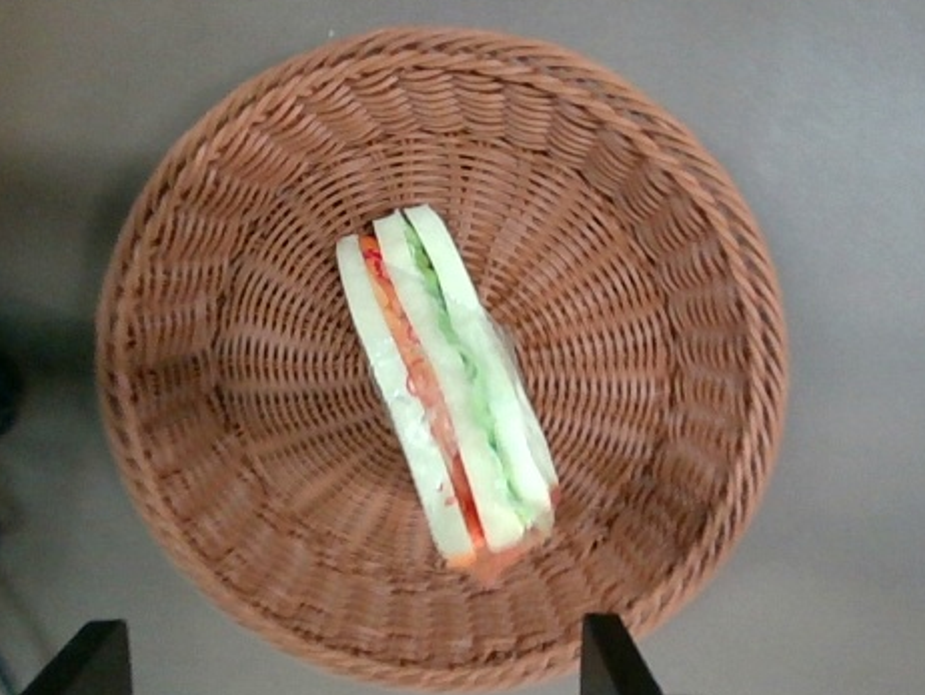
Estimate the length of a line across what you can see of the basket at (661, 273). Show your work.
True size ≈ 29.2 cm
Opposite edges: (136, 500), (750, 212)
Apparent size = sqrt((750 - 136)^2 + (500 - 212)^2) = 678 px
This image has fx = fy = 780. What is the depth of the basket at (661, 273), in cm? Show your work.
Distance = focal length * true size / apparent size = 780 * 29.2 / 678 = 33.6 cm
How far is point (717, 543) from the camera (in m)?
0.344
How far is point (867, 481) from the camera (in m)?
0.389
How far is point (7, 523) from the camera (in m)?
0.418
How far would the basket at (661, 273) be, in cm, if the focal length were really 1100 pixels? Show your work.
Distance = focal length * true size / apparent size = 1100 * 29.2 / 678 = 47.4 cm
